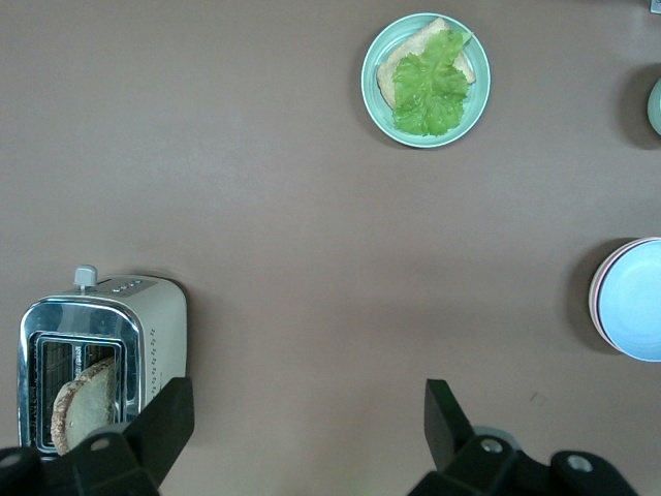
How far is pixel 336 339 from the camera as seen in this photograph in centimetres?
67.0

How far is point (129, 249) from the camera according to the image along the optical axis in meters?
0.647

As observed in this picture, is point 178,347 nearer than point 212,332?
Yes

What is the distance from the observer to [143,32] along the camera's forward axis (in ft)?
1.999

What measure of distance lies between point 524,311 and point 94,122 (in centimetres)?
76.2

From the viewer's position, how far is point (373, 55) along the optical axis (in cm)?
60.1

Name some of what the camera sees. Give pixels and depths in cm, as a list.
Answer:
- blue plate (632, 313): 65.8 cm

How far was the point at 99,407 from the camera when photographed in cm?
50.0

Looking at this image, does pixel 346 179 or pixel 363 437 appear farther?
pixel 363 437

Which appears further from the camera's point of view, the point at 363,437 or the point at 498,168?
the point at 363,437

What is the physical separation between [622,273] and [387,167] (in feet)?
1.383

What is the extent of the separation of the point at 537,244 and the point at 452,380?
0.886 feet

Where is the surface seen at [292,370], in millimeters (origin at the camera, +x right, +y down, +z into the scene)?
(-69, 199, 675)

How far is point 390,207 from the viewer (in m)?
0.648

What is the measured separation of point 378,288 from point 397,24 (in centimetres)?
40.7

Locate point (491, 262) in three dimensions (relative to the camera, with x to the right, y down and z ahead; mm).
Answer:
(261, 17, 662)

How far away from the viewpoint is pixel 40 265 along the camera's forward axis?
64.6cm

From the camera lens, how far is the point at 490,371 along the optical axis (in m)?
0.684
